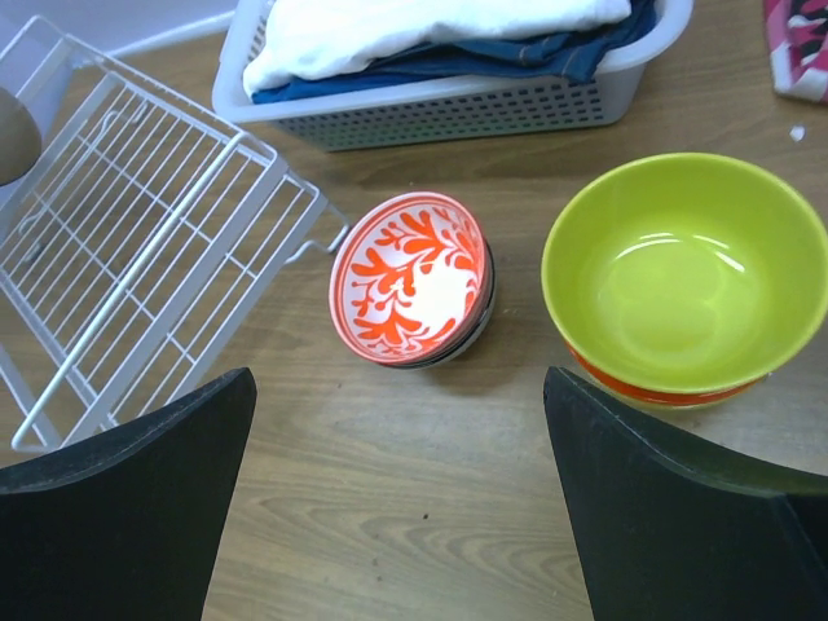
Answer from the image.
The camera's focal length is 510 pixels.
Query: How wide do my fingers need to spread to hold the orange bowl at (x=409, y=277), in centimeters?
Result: 11.3 cm
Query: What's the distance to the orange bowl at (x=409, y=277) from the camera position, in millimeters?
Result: 369 mm
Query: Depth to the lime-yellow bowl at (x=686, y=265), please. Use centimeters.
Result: 25.3 cm
